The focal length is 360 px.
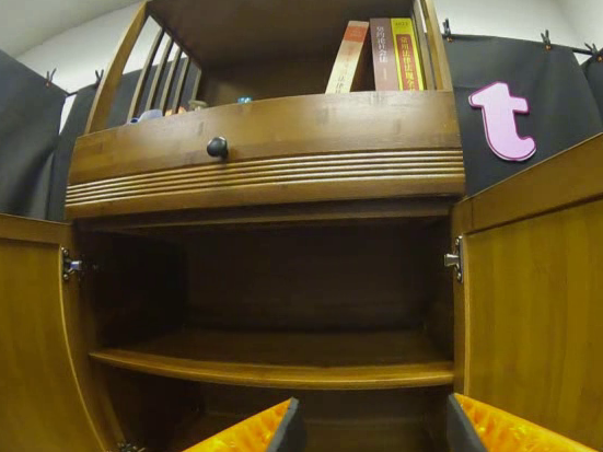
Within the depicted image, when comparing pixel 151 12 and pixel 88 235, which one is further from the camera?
pixel 151 12

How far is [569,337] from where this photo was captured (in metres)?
0.159

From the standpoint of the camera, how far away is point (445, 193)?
14.17 inches

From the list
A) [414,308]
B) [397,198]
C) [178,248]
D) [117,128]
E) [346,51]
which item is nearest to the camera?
[397,198]

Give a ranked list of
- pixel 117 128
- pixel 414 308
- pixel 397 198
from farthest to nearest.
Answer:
pixel 414 308
pixel 117 128
pixel 397 198

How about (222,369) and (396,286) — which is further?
(396,286)

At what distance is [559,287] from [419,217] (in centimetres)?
23.6

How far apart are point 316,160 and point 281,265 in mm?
469

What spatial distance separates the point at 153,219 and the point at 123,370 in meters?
0.374

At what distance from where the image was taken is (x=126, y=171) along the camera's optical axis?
1.455 feet

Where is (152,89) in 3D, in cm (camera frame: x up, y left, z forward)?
(35.8, 36.0, 71.3)

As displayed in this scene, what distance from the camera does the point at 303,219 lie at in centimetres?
41.2

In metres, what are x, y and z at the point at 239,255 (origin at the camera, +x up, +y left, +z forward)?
(-0.081, 0.154, 0.848)

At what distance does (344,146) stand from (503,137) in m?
0.765

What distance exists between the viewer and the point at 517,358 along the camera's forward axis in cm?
22.8

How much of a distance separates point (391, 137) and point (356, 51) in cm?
34.5

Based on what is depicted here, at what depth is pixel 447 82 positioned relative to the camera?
1.351 ft

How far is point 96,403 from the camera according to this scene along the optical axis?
1.504 feet

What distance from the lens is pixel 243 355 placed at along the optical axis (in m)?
0.553

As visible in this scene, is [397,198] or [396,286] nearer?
[397,198]

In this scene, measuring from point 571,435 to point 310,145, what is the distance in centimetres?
40.4

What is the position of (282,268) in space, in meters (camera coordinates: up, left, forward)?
(-0.113, 0.045, 0.818)

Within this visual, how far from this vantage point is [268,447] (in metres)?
0.104
